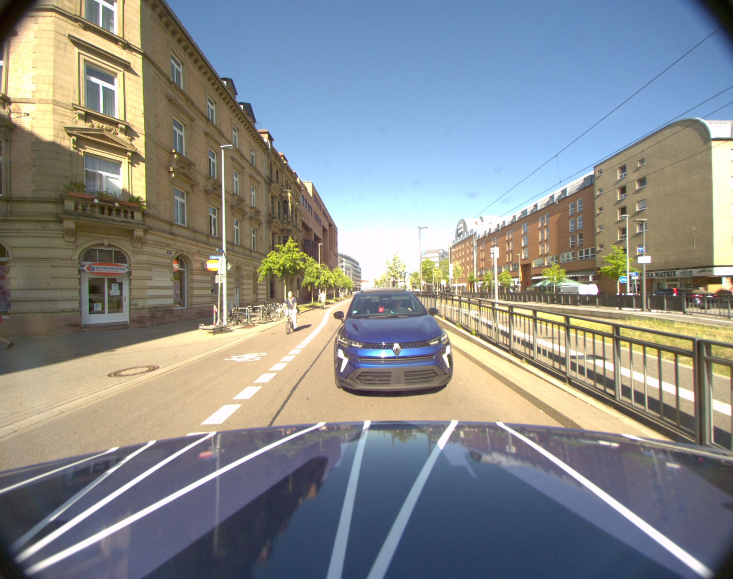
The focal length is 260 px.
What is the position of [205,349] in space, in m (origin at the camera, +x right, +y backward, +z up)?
(-5.15, -8.14, -1.81)

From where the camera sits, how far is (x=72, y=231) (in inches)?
383

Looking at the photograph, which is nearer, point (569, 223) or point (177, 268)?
point (177, 268)

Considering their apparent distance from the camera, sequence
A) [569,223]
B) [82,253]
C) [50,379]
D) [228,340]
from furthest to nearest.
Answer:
[569,223] → [82,253] → [228,340] → [50,379]

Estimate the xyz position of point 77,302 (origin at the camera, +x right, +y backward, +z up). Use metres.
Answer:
(-11.63, -10.29, -0.42)

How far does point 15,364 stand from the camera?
21.9 ft

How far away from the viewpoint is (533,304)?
20.3 metres

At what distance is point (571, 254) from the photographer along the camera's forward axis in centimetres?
4395

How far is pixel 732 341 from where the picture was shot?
7374mm

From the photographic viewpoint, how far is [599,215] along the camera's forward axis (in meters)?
37.5

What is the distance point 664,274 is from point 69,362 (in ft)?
157

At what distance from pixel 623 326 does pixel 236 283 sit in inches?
913

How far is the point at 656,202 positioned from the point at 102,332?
165ft

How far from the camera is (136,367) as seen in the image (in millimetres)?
6179

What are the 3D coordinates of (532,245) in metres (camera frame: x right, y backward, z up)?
(34.77, -54.50, 9.86)

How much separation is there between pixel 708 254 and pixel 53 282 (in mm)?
48567

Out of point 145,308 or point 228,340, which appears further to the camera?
point 145,308

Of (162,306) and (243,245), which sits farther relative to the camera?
(243,245)

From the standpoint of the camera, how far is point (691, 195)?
87.8ft

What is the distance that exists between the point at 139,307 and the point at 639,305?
80.2 ft

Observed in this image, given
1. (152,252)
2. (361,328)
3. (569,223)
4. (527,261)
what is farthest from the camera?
(527,261)

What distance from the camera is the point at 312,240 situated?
46415 mm

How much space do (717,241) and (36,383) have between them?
151ft
